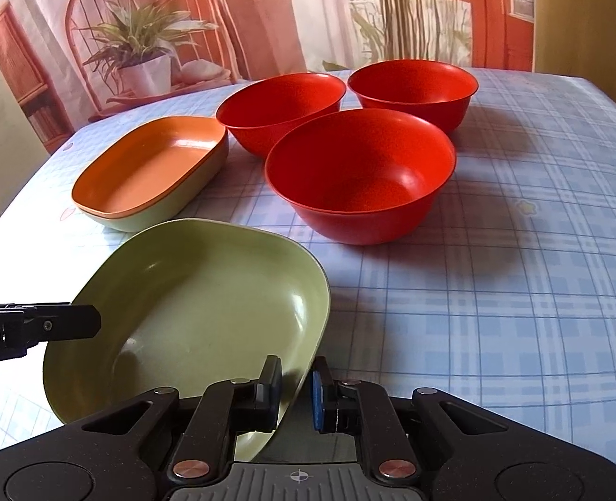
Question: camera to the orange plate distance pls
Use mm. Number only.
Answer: 355

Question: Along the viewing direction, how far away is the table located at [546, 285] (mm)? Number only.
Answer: 186

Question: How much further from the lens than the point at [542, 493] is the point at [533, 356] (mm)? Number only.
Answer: 120

